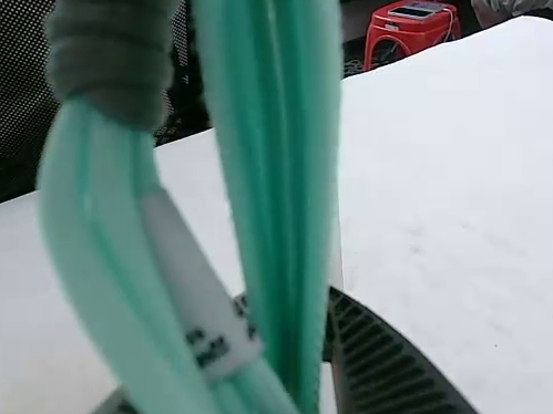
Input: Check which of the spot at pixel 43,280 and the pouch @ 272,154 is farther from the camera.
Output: the spot at pixel 43,280
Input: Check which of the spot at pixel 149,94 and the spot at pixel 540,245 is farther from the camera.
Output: the spot at pixel 540,245
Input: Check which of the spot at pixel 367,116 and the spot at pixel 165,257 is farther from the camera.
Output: the spot at pixel 367,116
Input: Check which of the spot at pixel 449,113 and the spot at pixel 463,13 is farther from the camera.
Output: the spot at pixel 463,13
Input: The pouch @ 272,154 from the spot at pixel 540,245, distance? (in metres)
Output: 0.286m
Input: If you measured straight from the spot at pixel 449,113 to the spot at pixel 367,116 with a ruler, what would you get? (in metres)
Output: 0.078m
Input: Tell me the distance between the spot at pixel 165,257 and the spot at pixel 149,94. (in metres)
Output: 0.025m
